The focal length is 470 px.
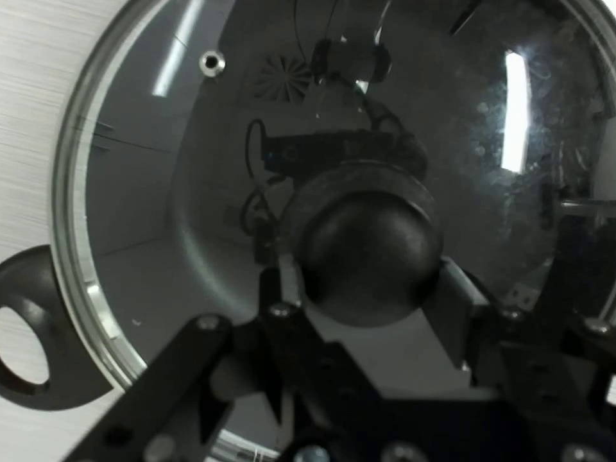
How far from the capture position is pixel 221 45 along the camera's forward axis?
0.643 feet

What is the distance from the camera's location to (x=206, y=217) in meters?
0.21

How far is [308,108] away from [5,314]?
0.28 meters

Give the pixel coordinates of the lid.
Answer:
(153, 193)

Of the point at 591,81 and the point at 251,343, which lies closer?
the point at 251,343

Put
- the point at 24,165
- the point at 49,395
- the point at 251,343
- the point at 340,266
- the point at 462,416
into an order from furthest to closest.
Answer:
the point at 24,165, the point at 49,395, the point at 340,266, the point at 251,343, the point at 462,416

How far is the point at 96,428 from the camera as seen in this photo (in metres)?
0.09

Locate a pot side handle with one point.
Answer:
(34, 334)

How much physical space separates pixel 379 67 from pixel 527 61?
6.1cm

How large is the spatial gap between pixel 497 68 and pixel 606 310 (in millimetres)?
119

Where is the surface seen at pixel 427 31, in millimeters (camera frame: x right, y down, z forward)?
(49, -83, 199)

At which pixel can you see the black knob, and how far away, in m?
[367, 250], 0.153 m

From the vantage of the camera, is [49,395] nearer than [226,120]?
No

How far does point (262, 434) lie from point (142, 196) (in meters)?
0.12

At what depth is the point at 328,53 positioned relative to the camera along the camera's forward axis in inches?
7.87

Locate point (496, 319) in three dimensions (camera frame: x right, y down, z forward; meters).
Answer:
(0.049, 0.023, 0.127)

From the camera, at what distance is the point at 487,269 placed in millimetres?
219

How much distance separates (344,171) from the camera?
16.8 centimetres

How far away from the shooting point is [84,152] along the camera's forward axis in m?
0.20

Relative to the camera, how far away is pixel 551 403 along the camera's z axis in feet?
0.29
